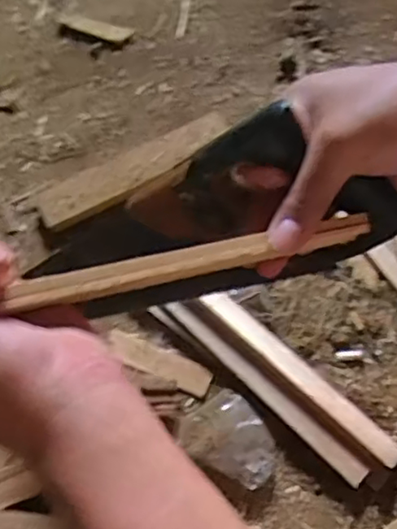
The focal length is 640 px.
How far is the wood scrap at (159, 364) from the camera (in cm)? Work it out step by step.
Opposite edges: (106, 340), (210, 384)
Physical size ≈ 12.8 cm
Apparent size = √((210 − 106)² + (384 − 340)²) = 113 px
Depth = focal length × physical size ÷ apparent size = 640 × 12.8 ÷ 113 = 72.5 cm
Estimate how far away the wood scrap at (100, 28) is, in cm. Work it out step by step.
Opposite edges: (58, 20), (131, 39)
Physical size ≈ 10.5 cm
Apparent size = √((131 − 58)² + (39 − 20)²) = 75 px
Depth = focal length × physical size ÷ apparent size = 640 × 10.5 ÷ 75 = 89.6 cm
